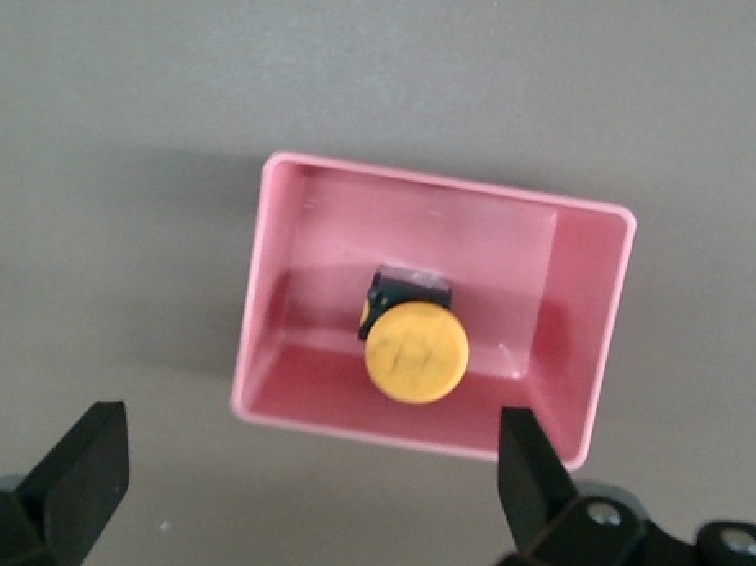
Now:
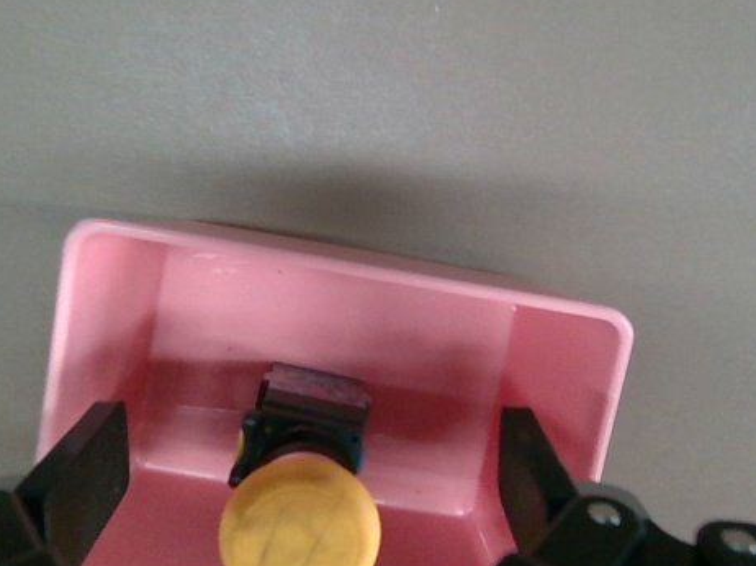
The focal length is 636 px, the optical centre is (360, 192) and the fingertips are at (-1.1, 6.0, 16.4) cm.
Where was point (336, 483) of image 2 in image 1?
[440, 316]
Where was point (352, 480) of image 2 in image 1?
[450, 315]
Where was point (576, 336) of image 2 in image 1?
[595, 229]
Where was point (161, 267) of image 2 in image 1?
[305, 194]
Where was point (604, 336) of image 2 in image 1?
[615, 227]
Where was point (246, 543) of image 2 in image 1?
[383, 355]
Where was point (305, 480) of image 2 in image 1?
[420, 314]
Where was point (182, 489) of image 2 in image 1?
[317, 357]
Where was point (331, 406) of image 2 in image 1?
[426, 287]
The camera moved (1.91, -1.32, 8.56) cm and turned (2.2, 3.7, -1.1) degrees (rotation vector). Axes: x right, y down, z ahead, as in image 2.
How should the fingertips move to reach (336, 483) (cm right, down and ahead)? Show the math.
Same point in image 1: (440, 316)
Lens distortion: small
Without the rotation = (440, 316) rotated by (-2.2, -3.7, 1.1) degrees = (396, 342)
Parallax in y = 342 - 483 = -141 px
Pixels from centre = 342 - 192 = 150 px
Depth = (focal length * move down - pixels from centre * move ahead) / parallax = (636 * (-1.32) - 150 * 8.56) / (-141) = (-839.52 - 1284) / (-141) = -2123.52 / (-141) = 15.1 cm
Right of the camera = (x - centre x) * depth / focal length = (336 - 360) * 15.1 / 636 = -0.6 cm
Down from the camera = (y - centre y) * depth / focal length = (483 - 192) * 15.1 / 636 = 6.9 cm
Offset = (right, down, depth) - fingertips = (-0.6, 6.9, 15.1) - (-1.1, 6.0, 16.4) = (0.5, 0.9, -1.3) cm
Between the fingers? yes
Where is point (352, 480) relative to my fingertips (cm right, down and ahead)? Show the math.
Same point in image 1: (450, 315)
Lens distortion: small
Without the rotation = (450, 315) rotated by (-2.2, -3.7, 1.1) degrees = (406, 341)
Parallax in y = 341 - 480 = -139 px
Pixels from centre = 341 - 192 = 149 px
Depth = (focal length * move down - pixels from centre * move ahead) / parallax = (636 * (-1.32) - 149 * 8.56) / (-139) = (-839.52 - 1275.44) / (-139) = -2114.96 / (-139) = 15.2 cm
Right of the camera = (x - centre x) * depth / focal length = (352 - 360) * 15.2 / 636 = -0.2 cm
Down from the camera = (y - centre y) * depth / focal length = (480 - 192) * 15.2 / 636 = 6.9 cm
Offset = (right, down, depth) - fingertips = (-0.2, 6.9, 15.2) - (-1.1, 6.0, 16.4) = (0.9, 0.9, -1.2) cm
Between the fingers? yes
